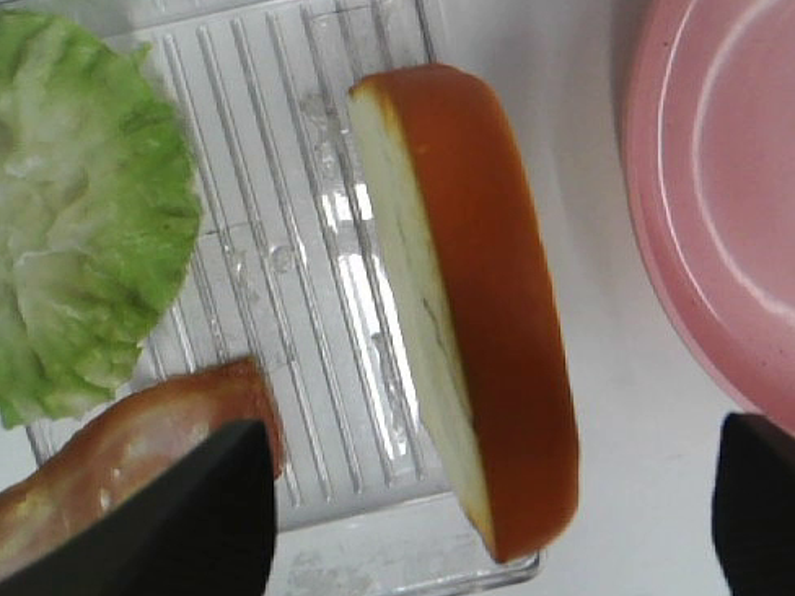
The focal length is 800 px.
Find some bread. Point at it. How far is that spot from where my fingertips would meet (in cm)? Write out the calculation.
Where the fingertips would meet: pixel (491, 473), depth ≈ 12.1 cm
Bread: pixel (456, 225), depth ≈ 13.0 cm
Ahead = object depth - fingertip depth = 13.0 - 12.1 = 0.9 cm
Right of the fingertips ≈ -0.6 cm
Down from the fingertips ≈ -3.8 cm
Distance = sqrt(ahead^2 + right^2 + down^2) = sqrt(0.9^2 + (-0.6)^2 + (-3.8)^2) = 4.0 cm
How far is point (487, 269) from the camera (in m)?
0.132
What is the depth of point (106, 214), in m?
0.250
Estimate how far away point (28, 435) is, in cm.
27.3
